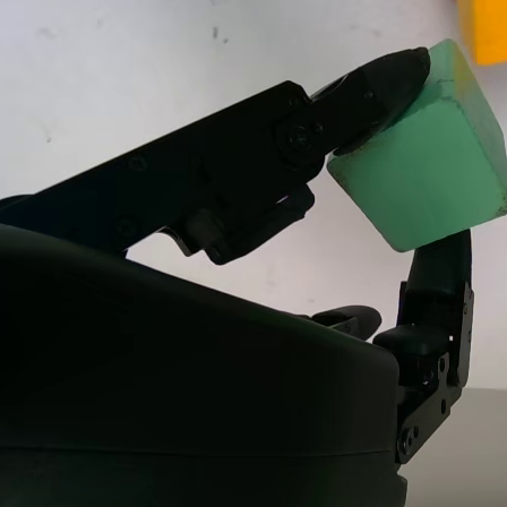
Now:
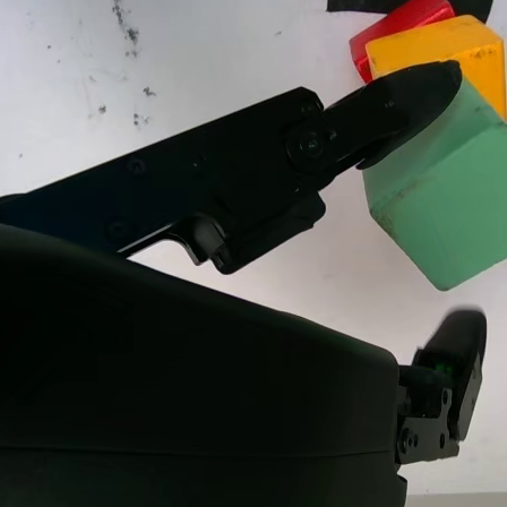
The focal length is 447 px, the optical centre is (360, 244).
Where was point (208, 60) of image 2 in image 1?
out of view
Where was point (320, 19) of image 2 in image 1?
out of view
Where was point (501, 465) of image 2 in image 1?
[499, 361]
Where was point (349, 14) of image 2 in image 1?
out of view
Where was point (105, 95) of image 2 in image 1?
out of view
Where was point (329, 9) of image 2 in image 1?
out of view
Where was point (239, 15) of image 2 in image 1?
out of view
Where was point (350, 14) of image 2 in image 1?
out of view
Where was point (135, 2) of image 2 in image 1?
out of view
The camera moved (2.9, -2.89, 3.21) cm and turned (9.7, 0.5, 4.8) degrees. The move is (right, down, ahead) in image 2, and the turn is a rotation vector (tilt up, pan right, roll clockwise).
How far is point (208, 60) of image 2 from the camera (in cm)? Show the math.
Match in image 1: out of view, so can't triangulate
Depth ~ 24.1 cm
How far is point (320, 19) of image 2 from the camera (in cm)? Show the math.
Match in image 1: out of view, so can't triangulate
Depth ~ 23.3 cm
